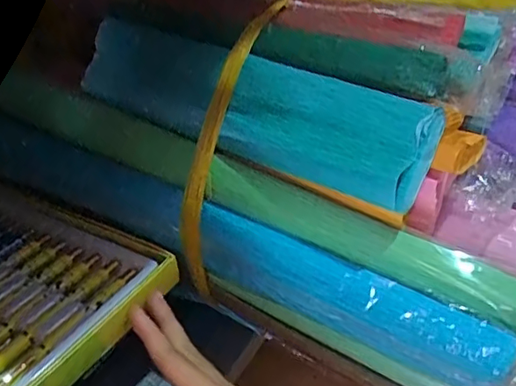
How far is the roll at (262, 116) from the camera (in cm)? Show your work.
Endpoints: (95, 50), (431, 162)
Physical span ≈ 22.1 cm
Apparent span = √((431 − 95)² + (162 − 50)²) = 354 px
Focal length ≈ 550 px
Distance = focal length × physical span ÷ apparent span = 550 × 22.1 ÷ 354 = 34.3 cm
